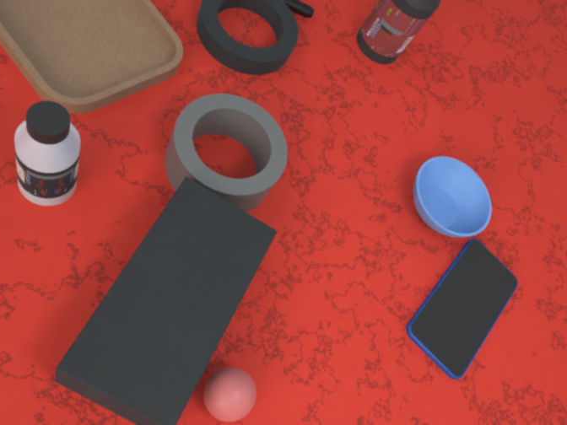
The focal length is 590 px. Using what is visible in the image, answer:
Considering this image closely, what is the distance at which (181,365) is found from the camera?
0.444 metres

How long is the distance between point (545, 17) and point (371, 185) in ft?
1.628

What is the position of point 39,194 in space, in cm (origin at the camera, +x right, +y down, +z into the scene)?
(-20.3, -1.5, 49.7)

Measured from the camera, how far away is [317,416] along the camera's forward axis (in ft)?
1.710

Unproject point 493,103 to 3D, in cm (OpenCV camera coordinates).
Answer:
(28.4, -14.8, 78.1)

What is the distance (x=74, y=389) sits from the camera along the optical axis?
452 millimetres

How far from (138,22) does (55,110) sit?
0.224 metres

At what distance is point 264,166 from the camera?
22.57 inches

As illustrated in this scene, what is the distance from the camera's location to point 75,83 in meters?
0.573

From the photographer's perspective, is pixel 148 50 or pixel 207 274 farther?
pixel 148 50

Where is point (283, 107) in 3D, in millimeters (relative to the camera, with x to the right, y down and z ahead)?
(1, -117, 653)

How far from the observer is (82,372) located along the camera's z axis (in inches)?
16.52

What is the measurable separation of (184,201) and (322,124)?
225 millimetres

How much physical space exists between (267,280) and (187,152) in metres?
0.141

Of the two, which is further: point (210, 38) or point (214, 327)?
point (210, 38)

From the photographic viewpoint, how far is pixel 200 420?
19.16 inches

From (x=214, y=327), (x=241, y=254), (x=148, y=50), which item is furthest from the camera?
(x=148, y=50)

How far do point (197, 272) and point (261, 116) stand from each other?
0.590 feet

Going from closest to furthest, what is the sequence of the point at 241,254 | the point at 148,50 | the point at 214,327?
the point at 214,327
the point at 241,254
the point at 148,50

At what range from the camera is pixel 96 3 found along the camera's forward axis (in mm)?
619

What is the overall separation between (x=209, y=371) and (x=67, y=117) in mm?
237

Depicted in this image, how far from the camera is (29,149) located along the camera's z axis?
448 millimetres
